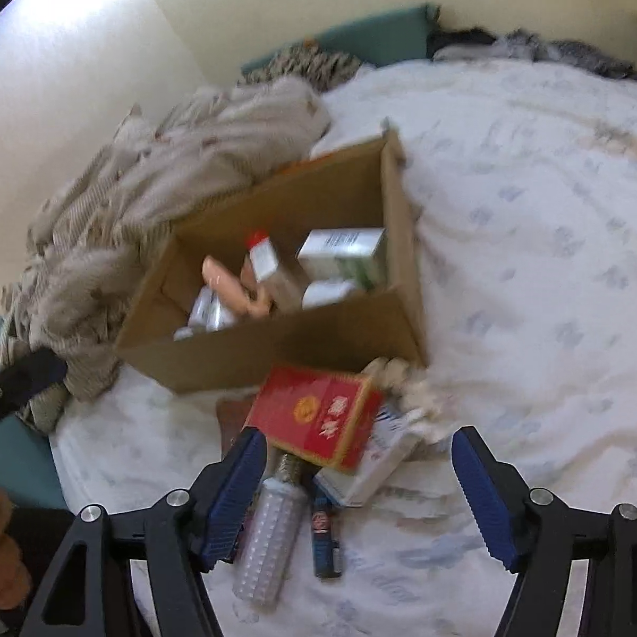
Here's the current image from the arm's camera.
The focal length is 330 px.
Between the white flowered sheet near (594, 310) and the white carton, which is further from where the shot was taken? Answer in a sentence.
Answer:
The white flowered sheet, it's more distant.
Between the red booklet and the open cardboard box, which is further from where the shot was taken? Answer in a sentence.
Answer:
The open cardboard box, it's more distant.
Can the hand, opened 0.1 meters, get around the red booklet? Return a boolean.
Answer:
True
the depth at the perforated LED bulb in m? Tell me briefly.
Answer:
Approximately 0.190 meters.
